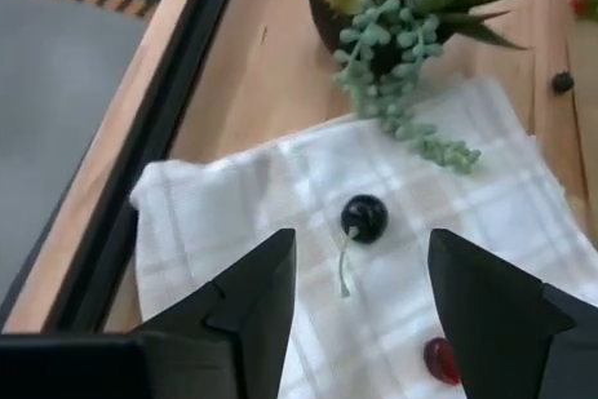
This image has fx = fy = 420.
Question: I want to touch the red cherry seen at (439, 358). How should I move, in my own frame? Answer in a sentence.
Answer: To bring the fingertips to the red cherry seen at (439, 358), the gripper must move 4 centimeters right, 9 centimeters down and 6 centimeters forward.

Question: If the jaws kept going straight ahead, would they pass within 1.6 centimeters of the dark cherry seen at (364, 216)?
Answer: No.

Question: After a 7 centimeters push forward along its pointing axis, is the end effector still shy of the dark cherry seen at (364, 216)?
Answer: Yes.

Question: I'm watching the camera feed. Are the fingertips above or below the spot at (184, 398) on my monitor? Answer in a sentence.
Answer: In the image, the fingertips are above the spot at (184, 398).

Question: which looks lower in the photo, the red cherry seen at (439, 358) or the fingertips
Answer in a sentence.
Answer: In the photo, the red cherry seen at (439, 358) appears lower than the fingertips.

